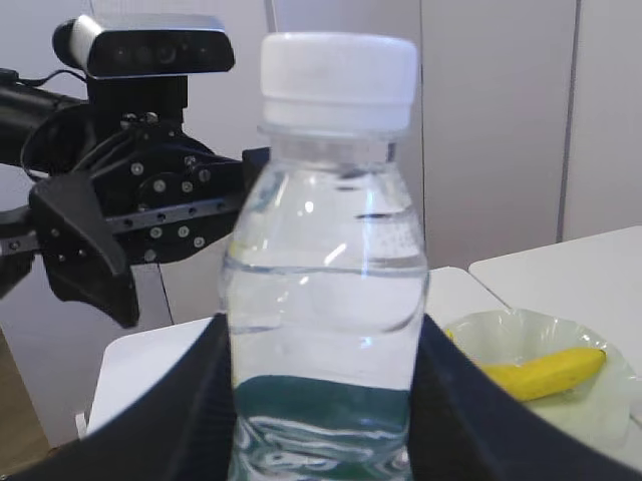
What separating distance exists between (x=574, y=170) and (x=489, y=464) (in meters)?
1.605

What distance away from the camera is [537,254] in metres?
0.922

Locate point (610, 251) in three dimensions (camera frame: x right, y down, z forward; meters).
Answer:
(0.525, 0.054, 0.907)

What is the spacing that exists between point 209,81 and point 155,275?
1.745 feet

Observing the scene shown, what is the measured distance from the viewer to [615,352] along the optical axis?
1.912ft

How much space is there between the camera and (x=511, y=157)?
1482 millimetres

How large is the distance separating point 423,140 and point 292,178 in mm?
1396

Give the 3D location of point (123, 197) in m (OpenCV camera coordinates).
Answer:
(-0.098, -0.012, 0.244)

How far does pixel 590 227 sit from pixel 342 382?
1.606 m

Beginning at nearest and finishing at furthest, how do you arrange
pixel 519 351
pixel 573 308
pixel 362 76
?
pixel 362 76 → pixel 519 351 → pixel 573 308

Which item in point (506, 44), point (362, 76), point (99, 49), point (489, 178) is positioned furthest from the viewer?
point (489, 178)

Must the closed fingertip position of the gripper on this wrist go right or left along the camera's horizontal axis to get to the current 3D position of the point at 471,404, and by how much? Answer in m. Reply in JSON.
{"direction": "right", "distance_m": 0.024}

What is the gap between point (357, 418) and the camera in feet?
0.301

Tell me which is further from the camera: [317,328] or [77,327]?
[77,327]

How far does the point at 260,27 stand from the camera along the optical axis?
1.189 meters

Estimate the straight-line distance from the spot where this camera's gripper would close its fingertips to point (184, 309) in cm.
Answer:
136.6

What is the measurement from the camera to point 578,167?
4.803ft

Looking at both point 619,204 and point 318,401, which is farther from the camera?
point 619,204

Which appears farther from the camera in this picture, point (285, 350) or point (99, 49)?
point (99, 49)

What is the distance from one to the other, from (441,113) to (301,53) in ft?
4.574

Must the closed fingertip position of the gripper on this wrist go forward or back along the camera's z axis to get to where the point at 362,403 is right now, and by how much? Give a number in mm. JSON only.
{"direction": "back", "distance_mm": 30}

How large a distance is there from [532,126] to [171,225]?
4.590 feet

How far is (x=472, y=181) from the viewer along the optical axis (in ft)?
4.942

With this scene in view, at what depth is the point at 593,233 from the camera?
147.7 centimetres

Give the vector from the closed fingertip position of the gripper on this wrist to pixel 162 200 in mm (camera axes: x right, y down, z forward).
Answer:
(-81, -36, 130)

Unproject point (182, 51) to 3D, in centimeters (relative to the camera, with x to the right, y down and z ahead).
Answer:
(-6.7, -8.1, 23.7)

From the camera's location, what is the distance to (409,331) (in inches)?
3.67
